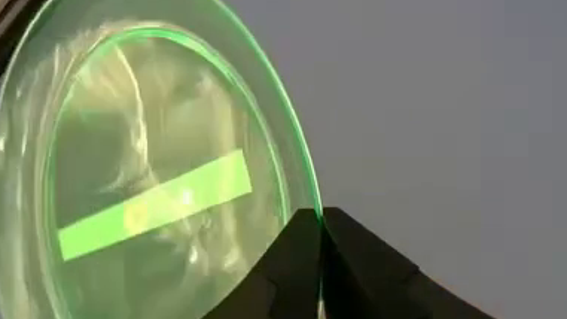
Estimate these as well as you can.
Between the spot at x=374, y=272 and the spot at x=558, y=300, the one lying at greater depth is the spot at x=558, y=300.
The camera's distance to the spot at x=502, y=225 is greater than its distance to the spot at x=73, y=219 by 96 mm.
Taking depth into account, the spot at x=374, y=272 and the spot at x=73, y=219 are 111 mm apart.
